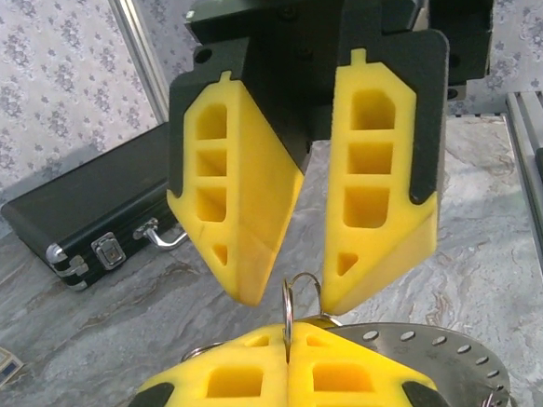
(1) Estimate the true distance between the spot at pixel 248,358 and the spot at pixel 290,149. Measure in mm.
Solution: About 85 mm apart.
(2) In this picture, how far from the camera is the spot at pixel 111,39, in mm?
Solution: The camera is 777 mm from the spot at pixel 111,39.
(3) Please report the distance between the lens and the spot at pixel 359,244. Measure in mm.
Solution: About 87 mm from the camera.
